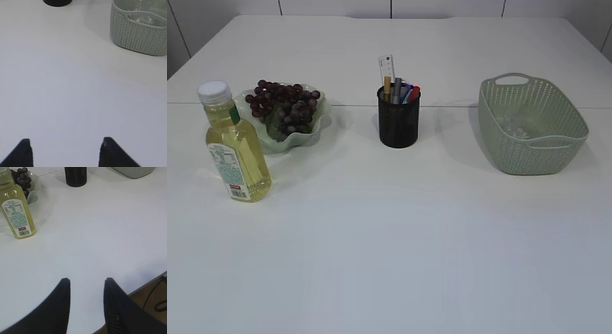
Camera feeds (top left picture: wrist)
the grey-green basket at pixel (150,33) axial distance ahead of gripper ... 13.6 in
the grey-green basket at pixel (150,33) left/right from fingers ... right 6.5 in
